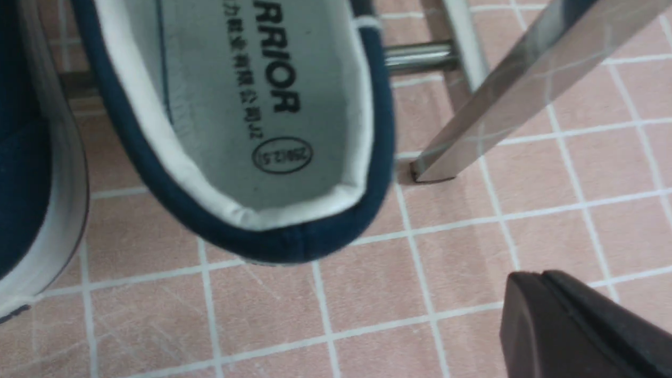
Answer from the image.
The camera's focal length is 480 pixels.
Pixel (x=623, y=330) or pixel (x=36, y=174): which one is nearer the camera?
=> Pixel (x=623, y=330).
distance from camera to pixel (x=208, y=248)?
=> ~21.4 cm.
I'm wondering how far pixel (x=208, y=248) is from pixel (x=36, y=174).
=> ~10.4 cm.
